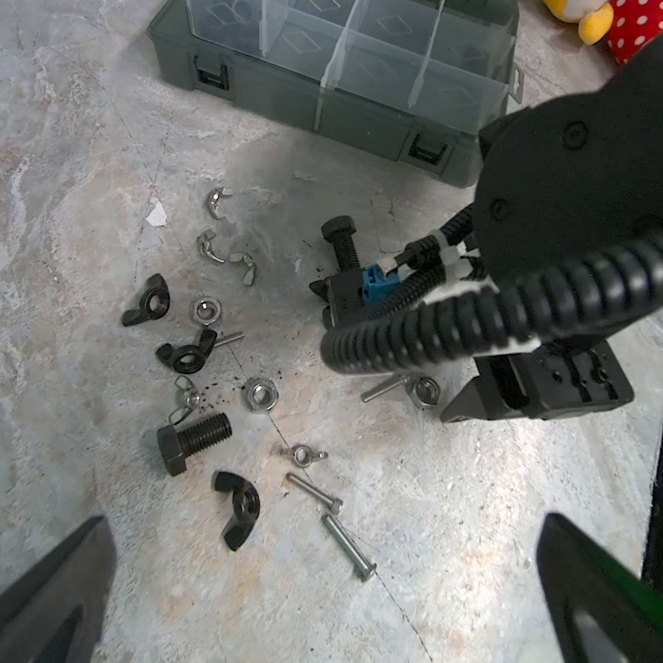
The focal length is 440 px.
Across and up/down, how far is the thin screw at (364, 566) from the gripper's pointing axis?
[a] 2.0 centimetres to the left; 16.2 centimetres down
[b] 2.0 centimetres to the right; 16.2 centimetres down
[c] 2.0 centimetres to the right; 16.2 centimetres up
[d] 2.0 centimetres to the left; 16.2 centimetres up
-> [b] 2.0 centimetres to the right; 16.2 centimetres down
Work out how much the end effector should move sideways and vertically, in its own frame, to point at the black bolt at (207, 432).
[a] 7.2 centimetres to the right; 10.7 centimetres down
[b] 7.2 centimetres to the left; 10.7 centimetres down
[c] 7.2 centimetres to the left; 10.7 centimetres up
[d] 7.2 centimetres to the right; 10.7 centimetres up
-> [b] 7.2 centimetres to the left; 10.7 centimetres down
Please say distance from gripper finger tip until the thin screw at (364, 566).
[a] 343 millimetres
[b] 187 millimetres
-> [b] 187 millimetres
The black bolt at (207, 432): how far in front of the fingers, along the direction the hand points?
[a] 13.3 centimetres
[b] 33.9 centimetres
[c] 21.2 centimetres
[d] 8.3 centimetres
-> [a] 13.3 centimetres
